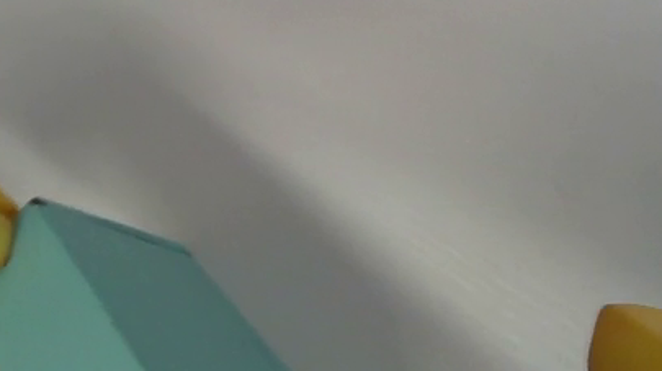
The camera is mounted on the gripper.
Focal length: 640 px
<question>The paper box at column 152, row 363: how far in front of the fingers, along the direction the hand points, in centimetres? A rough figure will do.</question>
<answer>6 centimetres</answer>
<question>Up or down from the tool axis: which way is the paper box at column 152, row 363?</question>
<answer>down</answer>
